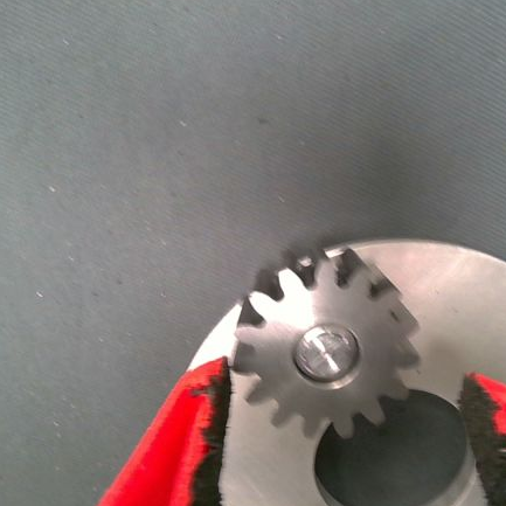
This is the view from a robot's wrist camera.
How far is the carrier pin from where the picture was taken? (Unit: inches) A rough figure will do. Reply in plain English.
Maybe 4 inches.

